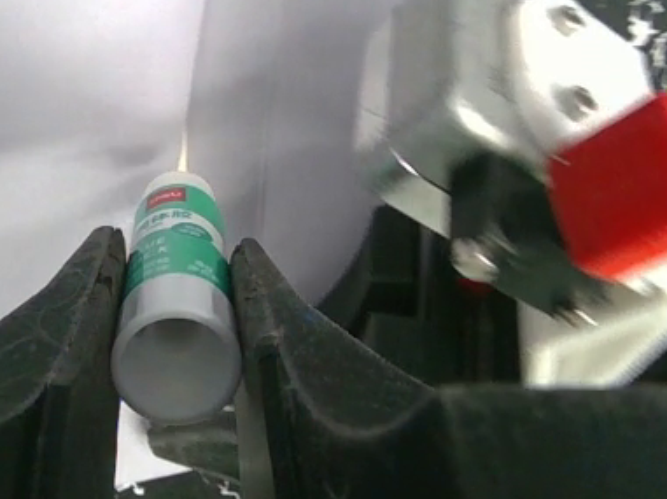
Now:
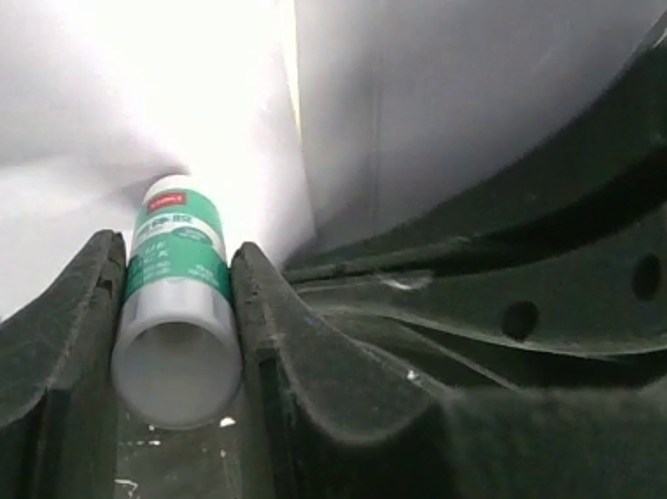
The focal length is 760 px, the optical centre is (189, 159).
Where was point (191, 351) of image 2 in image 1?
moved
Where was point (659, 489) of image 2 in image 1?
on the gripper
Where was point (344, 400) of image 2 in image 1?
on the gripper
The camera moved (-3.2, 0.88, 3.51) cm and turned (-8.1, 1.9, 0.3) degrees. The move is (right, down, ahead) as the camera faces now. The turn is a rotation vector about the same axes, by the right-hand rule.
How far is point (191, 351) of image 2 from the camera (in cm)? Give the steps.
Same point in image 1: it moved, so can't triangulate
Depth by eye ≈ 11.5 cm
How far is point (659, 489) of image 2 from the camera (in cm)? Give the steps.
Same point in image 1: it moves with the camera, so can't triangulate
Depth by eye ≈ 3.1 cm
